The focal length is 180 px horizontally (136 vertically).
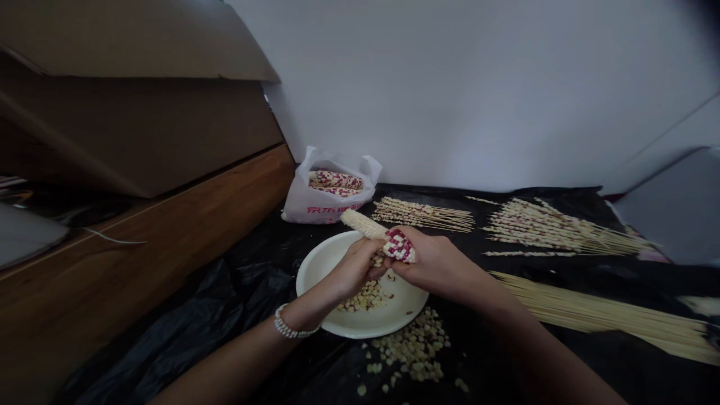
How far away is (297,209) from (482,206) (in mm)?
501

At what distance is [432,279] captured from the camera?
17.8 centimetres

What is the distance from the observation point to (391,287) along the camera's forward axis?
32.2 centimetres

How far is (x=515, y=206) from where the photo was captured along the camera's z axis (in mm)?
486

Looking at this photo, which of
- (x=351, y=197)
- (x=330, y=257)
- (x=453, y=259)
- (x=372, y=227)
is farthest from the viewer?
(x=351, y=197)

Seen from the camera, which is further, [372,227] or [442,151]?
[442,151]

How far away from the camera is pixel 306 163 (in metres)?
0.338

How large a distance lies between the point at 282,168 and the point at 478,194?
627 mm

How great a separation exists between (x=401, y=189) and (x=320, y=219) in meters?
0.301

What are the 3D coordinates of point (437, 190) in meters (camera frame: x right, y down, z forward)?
(0.238, -0.063, 0.585)

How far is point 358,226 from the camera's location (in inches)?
10.28

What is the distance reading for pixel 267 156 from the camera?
48.4 centimetres

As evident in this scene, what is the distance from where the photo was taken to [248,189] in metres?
0.440

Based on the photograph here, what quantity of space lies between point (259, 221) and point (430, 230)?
465mm

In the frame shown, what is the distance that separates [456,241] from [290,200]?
406mm

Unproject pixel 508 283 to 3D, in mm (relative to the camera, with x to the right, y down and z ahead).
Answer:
(252, 183, 310)

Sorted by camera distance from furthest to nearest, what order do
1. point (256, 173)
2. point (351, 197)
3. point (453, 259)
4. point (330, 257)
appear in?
point (256, 173), point (351, 197), point (330, 257), point (453, 259)

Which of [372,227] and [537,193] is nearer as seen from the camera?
[372,227]

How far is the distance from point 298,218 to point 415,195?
0.363 metres

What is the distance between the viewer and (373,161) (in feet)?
1.408

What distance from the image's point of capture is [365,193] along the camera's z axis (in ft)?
1.313

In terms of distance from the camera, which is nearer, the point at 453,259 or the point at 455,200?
the point at 453,259

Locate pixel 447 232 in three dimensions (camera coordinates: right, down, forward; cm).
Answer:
(19.9, 9.1, 43.2)
